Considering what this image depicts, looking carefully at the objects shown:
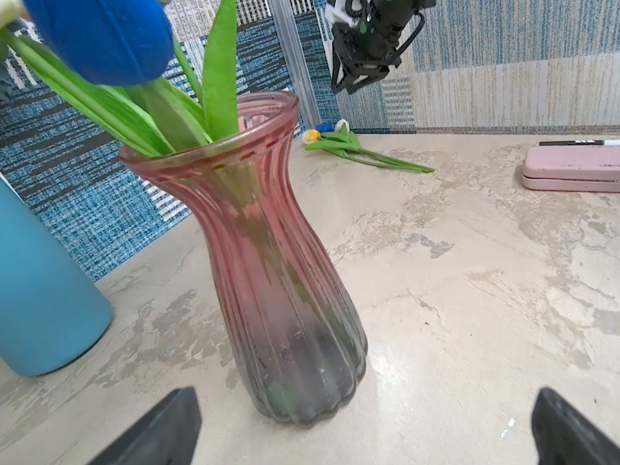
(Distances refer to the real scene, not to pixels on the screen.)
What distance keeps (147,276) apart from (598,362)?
21.06 inches

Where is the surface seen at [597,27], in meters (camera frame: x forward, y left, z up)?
(0.445, -0.435, 0.290)

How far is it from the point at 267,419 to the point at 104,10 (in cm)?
28.0

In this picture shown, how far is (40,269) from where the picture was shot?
1.303 feet

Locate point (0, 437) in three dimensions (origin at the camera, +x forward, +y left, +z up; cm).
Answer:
(38.2, 28.3, -17.8)

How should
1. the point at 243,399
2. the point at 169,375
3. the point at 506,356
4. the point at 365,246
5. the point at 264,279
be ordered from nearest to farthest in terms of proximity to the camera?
the point at 264,279 → the point at 506,356 → the point at 243,399 → the point at 169,375 → the point at 365,246

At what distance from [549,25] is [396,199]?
0.36 m

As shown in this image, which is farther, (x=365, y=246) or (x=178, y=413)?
(x=365, y=246)

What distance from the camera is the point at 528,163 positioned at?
420mm

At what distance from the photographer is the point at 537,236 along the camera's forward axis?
1.152 ft

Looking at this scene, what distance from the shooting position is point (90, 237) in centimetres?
59.6

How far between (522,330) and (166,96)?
0.986ft

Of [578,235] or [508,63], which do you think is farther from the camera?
[508,63]

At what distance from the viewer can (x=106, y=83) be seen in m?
0.12

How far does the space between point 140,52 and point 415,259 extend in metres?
0.34

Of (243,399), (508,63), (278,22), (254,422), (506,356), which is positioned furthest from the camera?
(278,22)

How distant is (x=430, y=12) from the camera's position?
587 mm

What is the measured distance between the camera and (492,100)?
1.964 ft

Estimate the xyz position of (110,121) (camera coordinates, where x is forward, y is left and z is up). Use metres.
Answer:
(0.179, 0.094, 0.050)

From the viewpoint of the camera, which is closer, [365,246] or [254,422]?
[254,422]

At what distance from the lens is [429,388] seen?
267 millimetres

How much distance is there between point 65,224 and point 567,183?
0.70 meters

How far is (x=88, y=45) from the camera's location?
10.4cm
